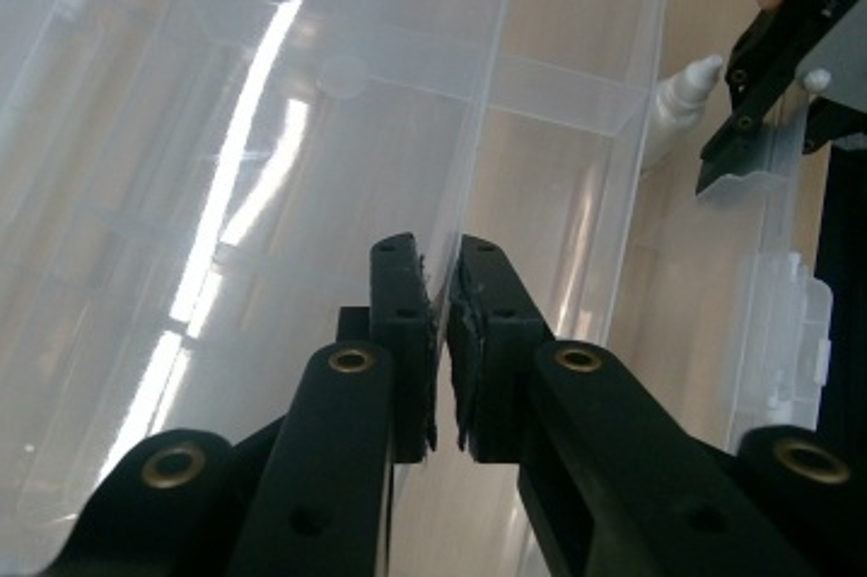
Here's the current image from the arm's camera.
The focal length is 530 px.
Prompt: Quick one: is the bottle at (682, 90) under 0.05 m wide? True or false?
Response: True.

